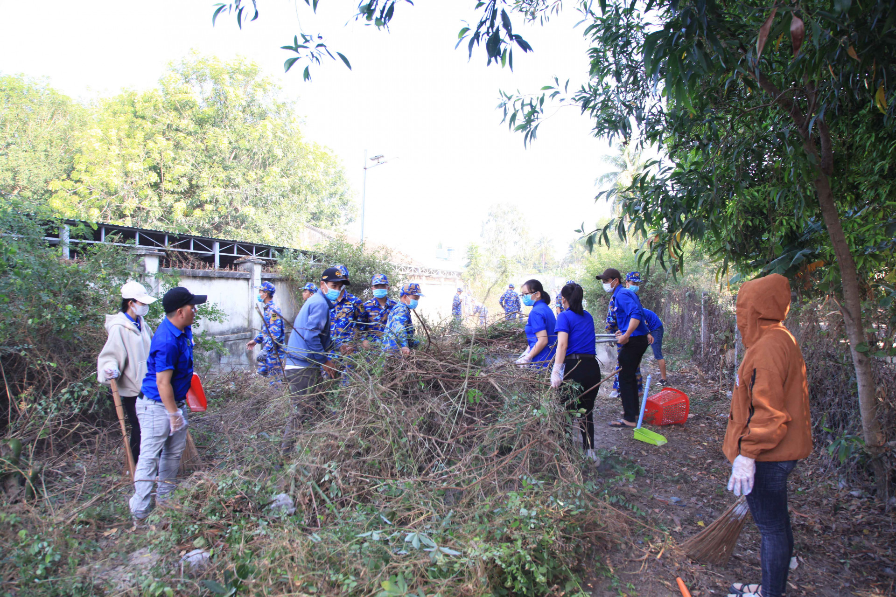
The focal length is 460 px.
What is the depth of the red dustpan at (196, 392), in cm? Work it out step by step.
Endpoints: (193, 373), (205, 411)
Physical size ≈ 30.7 cm
Size in pixels = √((205 - 193)² + (411 - 373)²) = 40 px
Distance = focal length × physical size / size in pixels = 460 × 30.7 / 40 = 353.1 cm
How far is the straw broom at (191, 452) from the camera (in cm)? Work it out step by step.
Endpoints: (188, 430), (179, 474)
Physical size ≈ 38.7 cm
Size in pixels = √((188 - 179)² + (474 - 430)²) = 45 px
Distance = focal length × physical size / size in pixels = 460 × 38.7 / 45 = 395.6 cm
